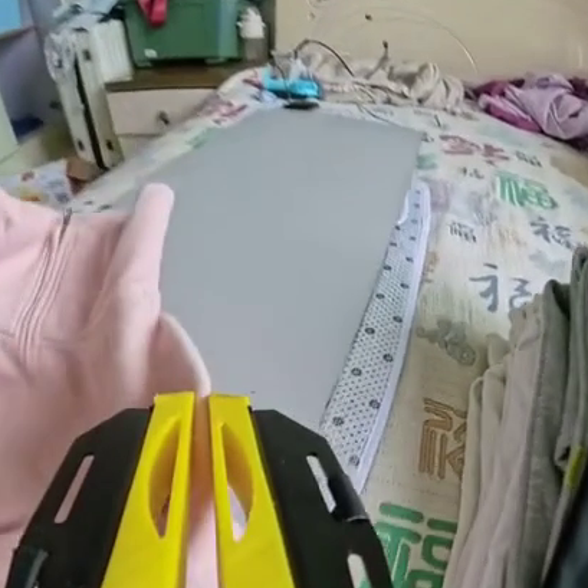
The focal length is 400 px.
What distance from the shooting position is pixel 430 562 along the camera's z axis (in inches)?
9.30

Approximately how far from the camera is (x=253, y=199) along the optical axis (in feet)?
1.995

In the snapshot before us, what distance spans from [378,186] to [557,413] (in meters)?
0.487

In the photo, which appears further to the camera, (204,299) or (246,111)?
(246,111)

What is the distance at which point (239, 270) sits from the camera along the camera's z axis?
46.4 cm

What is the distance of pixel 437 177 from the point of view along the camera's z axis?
29.62 inches

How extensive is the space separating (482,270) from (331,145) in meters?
0.427

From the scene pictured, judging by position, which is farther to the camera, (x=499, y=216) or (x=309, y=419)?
(x=499, y=216)

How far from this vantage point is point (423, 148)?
34.24 inches

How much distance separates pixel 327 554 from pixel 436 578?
237 mm

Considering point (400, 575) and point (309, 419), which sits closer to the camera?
point (400, 575)

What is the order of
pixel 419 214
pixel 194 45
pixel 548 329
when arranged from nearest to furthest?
pixel 548 329 → pixel 419 214 → pixel 194 45

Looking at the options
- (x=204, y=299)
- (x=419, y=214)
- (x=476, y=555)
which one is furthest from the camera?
(x=419, y=214)

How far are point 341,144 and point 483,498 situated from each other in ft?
2.350

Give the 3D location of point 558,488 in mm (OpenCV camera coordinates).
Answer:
(183, 112, 223)

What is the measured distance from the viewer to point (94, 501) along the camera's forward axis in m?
0.066

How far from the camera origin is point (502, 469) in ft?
0.875

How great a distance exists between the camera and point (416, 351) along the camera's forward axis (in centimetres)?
38.7

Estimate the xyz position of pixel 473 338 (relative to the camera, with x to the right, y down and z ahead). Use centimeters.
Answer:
(18.9, 3.8, 41.0)

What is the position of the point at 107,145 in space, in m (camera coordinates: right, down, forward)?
(-0.746, -0.664, 1.573)

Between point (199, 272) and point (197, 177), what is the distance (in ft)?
0.921

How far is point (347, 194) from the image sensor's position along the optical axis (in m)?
0.636

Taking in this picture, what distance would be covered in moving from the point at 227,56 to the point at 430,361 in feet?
4.798
